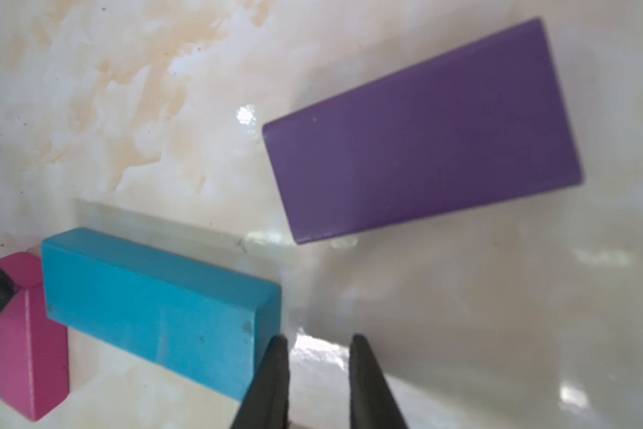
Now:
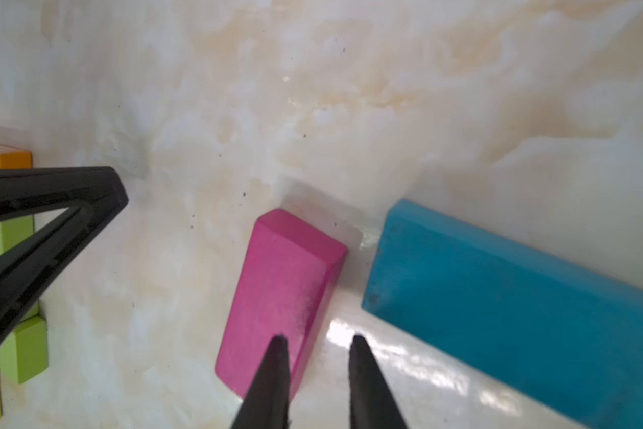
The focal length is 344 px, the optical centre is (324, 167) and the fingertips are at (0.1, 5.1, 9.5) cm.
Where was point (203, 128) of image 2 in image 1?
out of view
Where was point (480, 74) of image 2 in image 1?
[92, 130]
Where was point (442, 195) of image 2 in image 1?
[98, 218]
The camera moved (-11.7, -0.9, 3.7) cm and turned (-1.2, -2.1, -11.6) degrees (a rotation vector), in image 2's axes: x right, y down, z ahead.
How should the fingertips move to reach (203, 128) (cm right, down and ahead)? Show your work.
Match in image 1: out of view, so can't triangulate
Depth ~ 13.3 cm
Right of the camera = (x - centre x) * depth / focal length = (203 - 324) * 13.3 / 344 = -4.7 cm
Down from the camera = (y - centre y) * depth / focal length = (128 - 167) * 13.3 / 344 = -1.5 cm
Offset = (right, down, depth) - fingertips = (-4.7, -1.5, 13.3) - (0.1, 5.1, 9.5) = (-4.8, -6.6, 3.8) cm
Between the fingers? no
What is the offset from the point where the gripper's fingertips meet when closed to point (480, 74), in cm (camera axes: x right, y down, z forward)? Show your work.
Match in image 1: (92, 130)
Lens distortion: small
Without the rotation = (92, 130) rotated by (1.2, 2.1, 11.6) degrees = (122, 80)
Shift in x = 122 - 480 = -358 px
Pixels from centre = 122 - 324 = -202 px
Depth = (focal length * move right - pixels from centre * move ahead) / shift = (344 * (-11.7) - (-202) * 3.7) / (-358) = (-4024.8 - (-747.4)) / (-358) = -3277.4 / (-358) = 9.2 cm
Right of the camera ~ 4.1 cm
Down from the camera ~ -2.3 cm
Offset = (right, down, depth) - fingertips = (4.1, -2.3, 9.2) - (0.1, 5.1, 9.5) = (4.0, -7.4, -0.3) cm
Between the fingers? no
